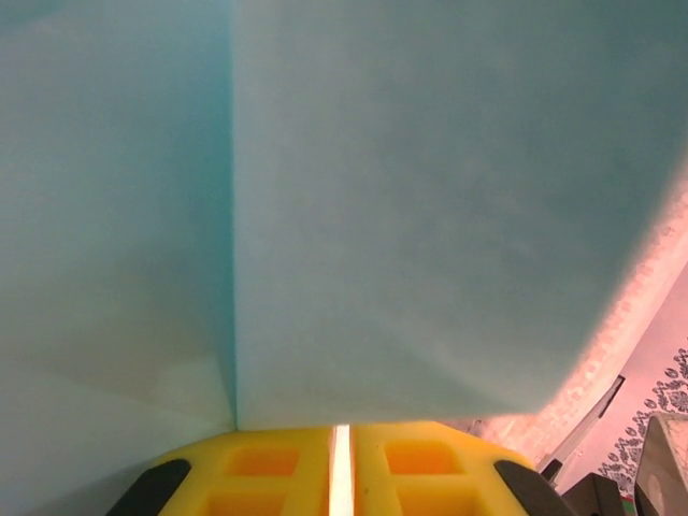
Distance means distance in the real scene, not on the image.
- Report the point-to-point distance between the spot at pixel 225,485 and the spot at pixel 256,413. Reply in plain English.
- About 2.0cm.
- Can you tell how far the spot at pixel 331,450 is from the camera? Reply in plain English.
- The spot at pixel 331,450 sits about 7.1cm away.
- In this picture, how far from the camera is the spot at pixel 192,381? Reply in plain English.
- 6.8cm.
